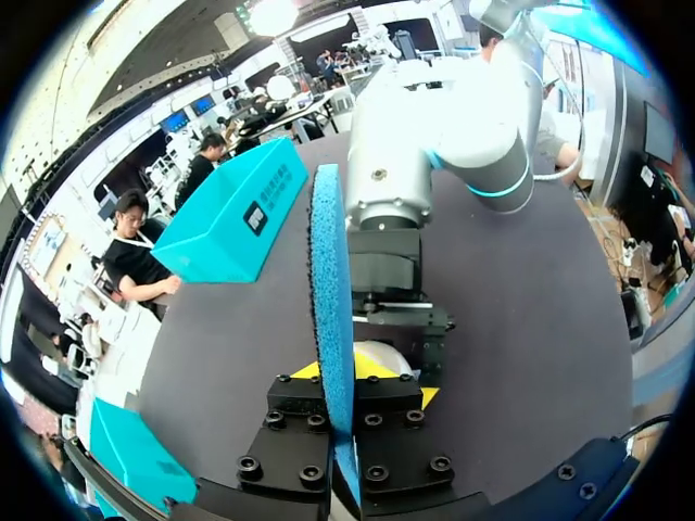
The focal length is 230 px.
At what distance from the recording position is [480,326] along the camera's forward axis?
0.776ft

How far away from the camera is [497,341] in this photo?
0.22 metres

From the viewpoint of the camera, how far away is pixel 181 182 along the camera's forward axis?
1437mm

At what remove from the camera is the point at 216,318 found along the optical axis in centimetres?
39.6

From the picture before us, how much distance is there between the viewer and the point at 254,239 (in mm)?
421

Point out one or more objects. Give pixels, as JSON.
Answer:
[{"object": "insole", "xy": [328, 270]}]

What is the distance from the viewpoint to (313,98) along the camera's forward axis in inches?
65.07

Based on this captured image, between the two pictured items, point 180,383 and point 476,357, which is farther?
point 180,383

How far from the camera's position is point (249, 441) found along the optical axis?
23.1cm

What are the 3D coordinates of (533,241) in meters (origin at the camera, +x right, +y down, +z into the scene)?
(0.290, -0.037, 0.265)

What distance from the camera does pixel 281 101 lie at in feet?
6.25

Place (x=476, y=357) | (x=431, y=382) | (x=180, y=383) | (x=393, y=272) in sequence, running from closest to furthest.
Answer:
1. (x=393, y=272)
2. (x=431, y=382)
3. (x=476, y=357)
4. (x=180, y=383)

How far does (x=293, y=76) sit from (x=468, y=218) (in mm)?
5769

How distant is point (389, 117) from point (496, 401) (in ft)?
1.09

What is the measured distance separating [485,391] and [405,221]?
20.4 cm

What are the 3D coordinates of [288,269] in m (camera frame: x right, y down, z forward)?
(-0.104, 0.007, 0.406)

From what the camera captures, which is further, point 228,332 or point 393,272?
point 228,332

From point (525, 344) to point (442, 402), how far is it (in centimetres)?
12.0
